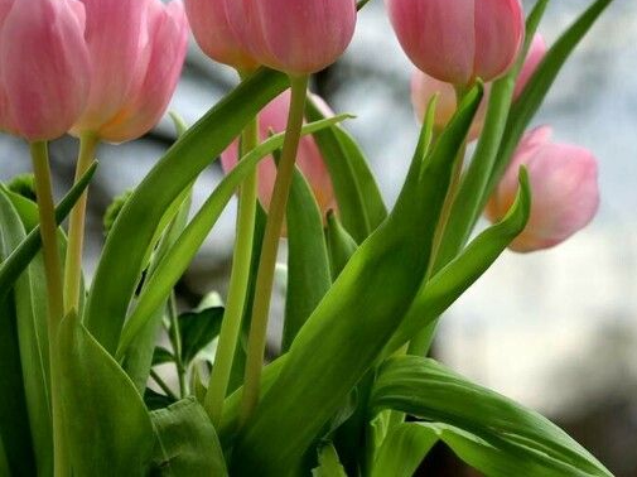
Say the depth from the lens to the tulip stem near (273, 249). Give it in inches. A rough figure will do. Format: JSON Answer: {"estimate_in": 24}
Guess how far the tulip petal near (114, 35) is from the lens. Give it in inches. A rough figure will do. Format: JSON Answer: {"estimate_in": 24}
